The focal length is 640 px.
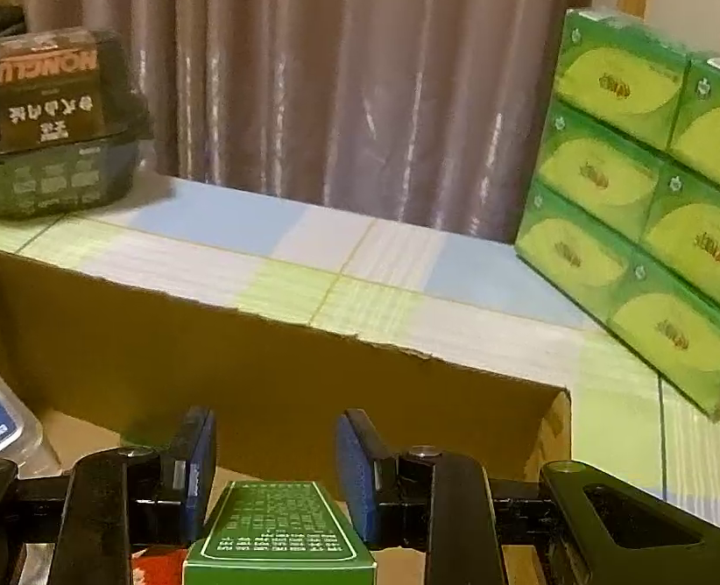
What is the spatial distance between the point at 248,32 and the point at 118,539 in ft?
4.941

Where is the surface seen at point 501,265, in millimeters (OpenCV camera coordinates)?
(137, -25, 625)

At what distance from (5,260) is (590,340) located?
0.456 meters

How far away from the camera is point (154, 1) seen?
1338 millimetres

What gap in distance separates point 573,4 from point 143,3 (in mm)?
956

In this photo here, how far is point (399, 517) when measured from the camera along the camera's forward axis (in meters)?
0.098

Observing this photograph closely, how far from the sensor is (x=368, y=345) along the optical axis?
0.311m

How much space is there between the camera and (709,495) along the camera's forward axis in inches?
16.15

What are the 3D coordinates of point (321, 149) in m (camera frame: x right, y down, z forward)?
(-0.093, -0.352, 1.590)

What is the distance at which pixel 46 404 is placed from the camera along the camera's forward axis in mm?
406

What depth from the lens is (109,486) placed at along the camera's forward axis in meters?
0.083

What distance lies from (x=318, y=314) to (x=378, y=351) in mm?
230

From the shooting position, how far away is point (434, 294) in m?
0.577

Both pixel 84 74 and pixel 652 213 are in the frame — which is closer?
pixel 652 213

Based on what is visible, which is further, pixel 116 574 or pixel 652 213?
pixel 652 213

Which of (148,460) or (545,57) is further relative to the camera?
(545,57)

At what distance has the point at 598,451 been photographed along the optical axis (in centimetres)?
44.0
